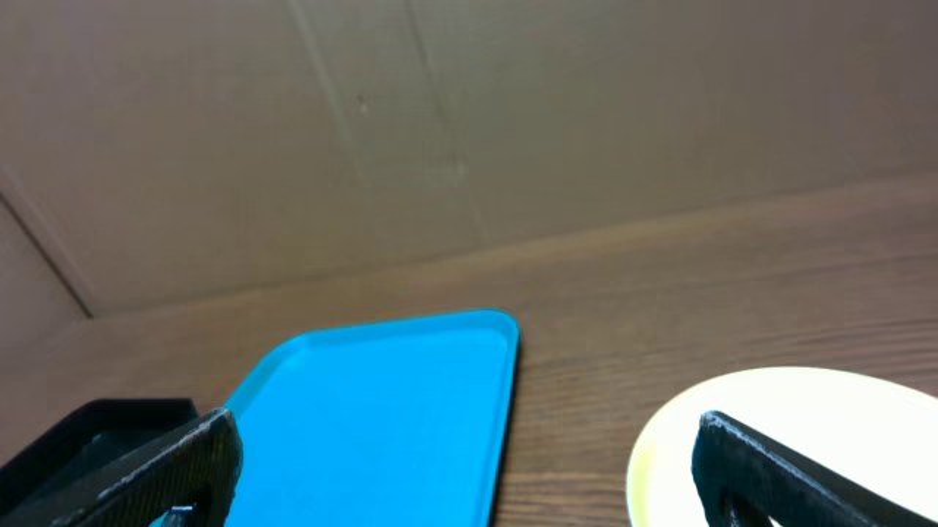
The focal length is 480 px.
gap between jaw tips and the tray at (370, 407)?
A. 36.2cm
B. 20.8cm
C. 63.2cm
A
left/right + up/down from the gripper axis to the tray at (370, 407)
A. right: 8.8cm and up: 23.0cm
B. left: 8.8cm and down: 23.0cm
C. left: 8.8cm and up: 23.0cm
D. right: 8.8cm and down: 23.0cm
B
